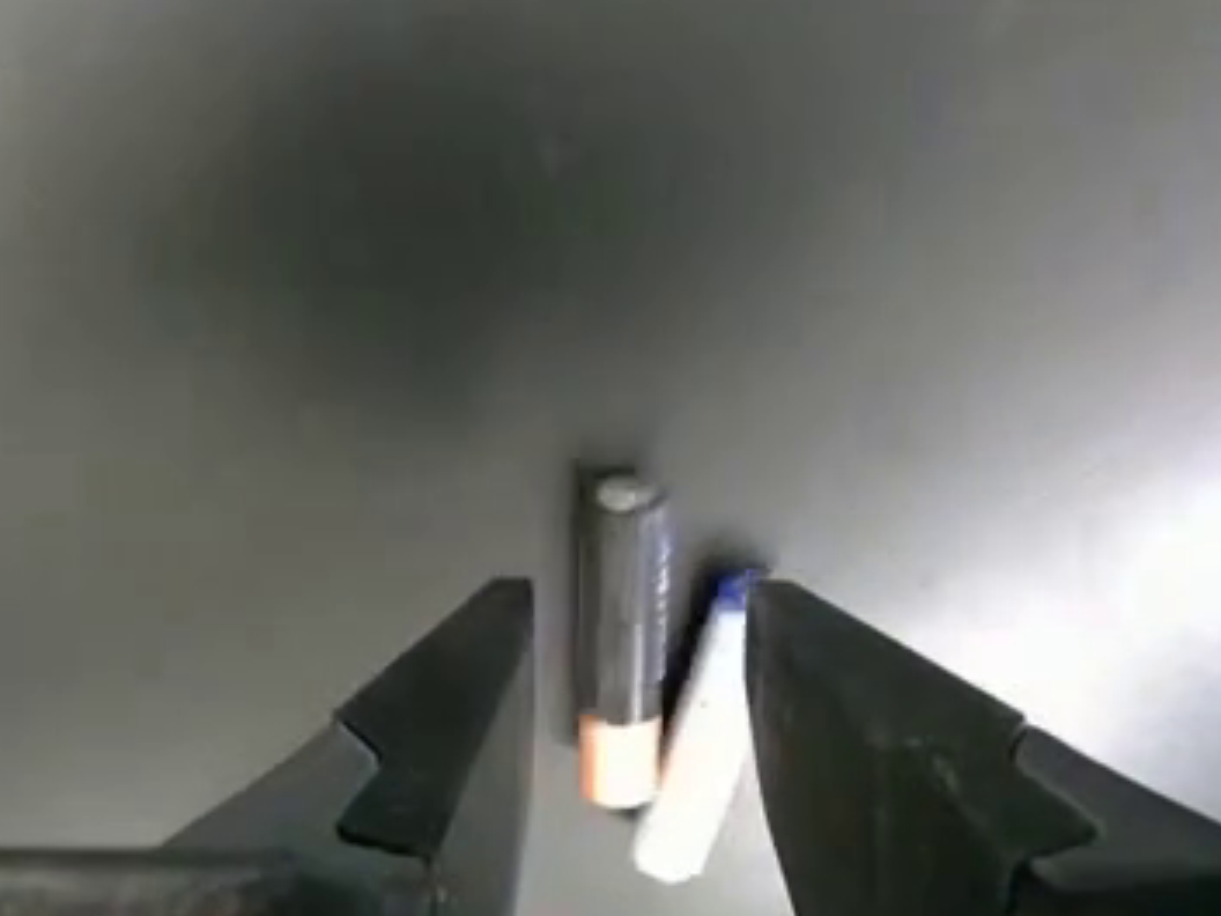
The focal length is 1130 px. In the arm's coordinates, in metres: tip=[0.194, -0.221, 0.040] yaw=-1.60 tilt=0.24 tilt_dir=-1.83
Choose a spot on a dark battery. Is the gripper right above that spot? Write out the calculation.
Dark battery: pixel (622, 626)
Where the gripper would land: (543, 462)
Error right in the picture ≈ 0.010 m
Error up in the picture ≈ -0.022 m
Picture right, in the arm's axes = (cos(yaw), sin(yaw)) = (cos(-1.60), sin(-1.60)) = (-0.029, -1.000)
Picture up, in the arm's axes = (-sin(yaw), cos(yaw)) = (1.000, -0.029)
Move = error right · picture right + error up · picture up = 0.010 · (-0.029, -1.000) + (-0.022) · (1.000, -0.029) = (-0.022, -0.009) m
Target = tip + move = (0.194, -0.221) + (-0.022, -0.009) = (0.172, -0.230) m
Distance to move = √((-0.022)² + (-0.009)²) = 0.024 m
Lined up (within 0.02 m)? 0.024 ≥ 0.02, so no
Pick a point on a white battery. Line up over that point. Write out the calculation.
White battery: pixel (695, 737)
Where the gripper would land: (543, 462)
Error right in the picture ≈ 0.020 m
Error up in the picture ≈ -0.042 m
Picture right, in the arm's axes = (cos(yaw), sin(yaw)) = (cos(-1.60), sin(-1.60)) = (-0.029, -1.000)
Picture up, in the arm's axes = (-sin(yaw), cos(yaw)) = (1.000, -0.029)
Move = error right · picture right + error up · picture up = 0.020 · (-0.029, -1.000) + (-0.042) · (1.000, -0.029) = (-0.043, -0.019) m
Target = tip + move = (0.194, -0.221) + (-0.043, -0.019) = (0.151, -0.240) m
Distance to move = √((-0.043)² + (-0.019)²) = 0.047 m
Lined up before the move (within 0.02 m)? 0.047 ≥ 0.02, so no
